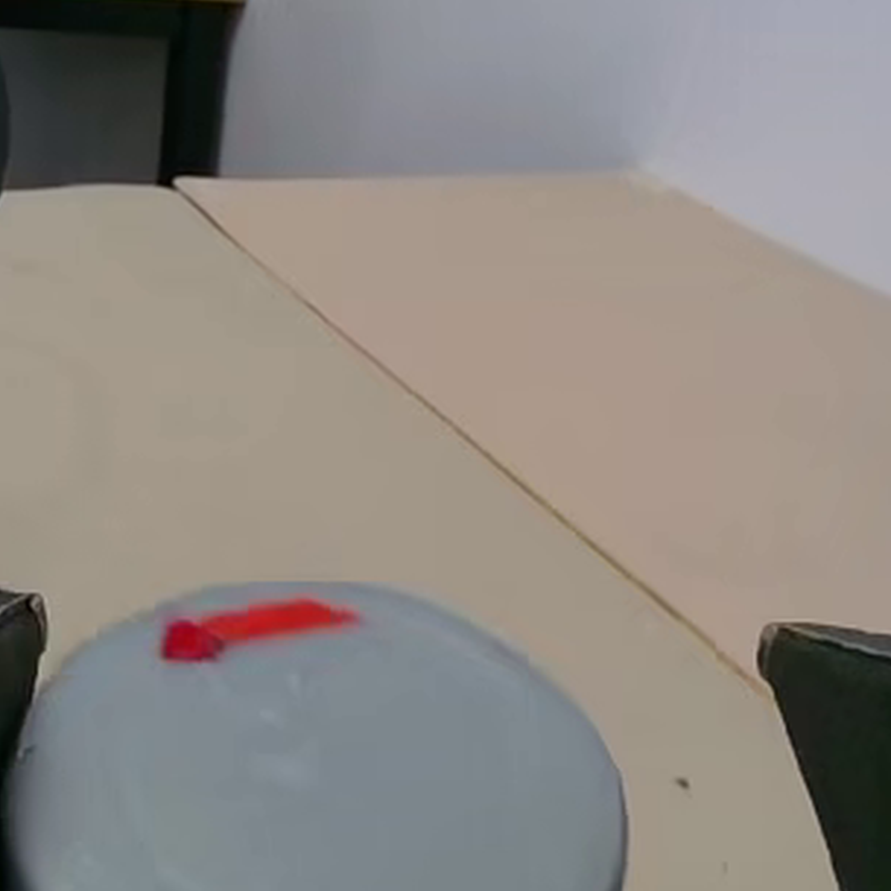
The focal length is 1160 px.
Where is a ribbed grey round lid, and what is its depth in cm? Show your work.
Pixel: (319, 848)
Edges: (10, 838), (623, 838)
Apparent size = 623 − 10 = 613 px
True size ≈ 4.4 cm
Depth = focal length × true size ÷ apparent size = 1160 × 4.4 ÷ 613 = 8.3 cm
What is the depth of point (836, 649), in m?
0.088
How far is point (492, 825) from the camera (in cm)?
8.4
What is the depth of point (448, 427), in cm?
49.6
